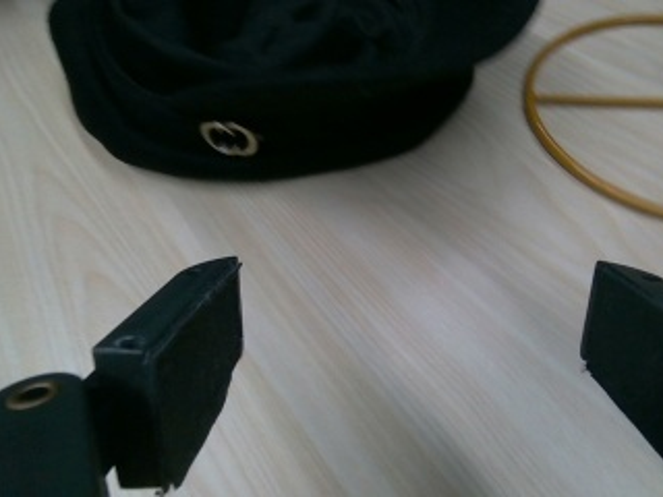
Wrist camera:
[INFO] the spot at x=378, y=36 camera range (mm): 244
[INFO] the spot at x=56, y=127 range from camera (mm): 268
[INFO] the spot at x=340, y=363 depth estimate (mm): 168
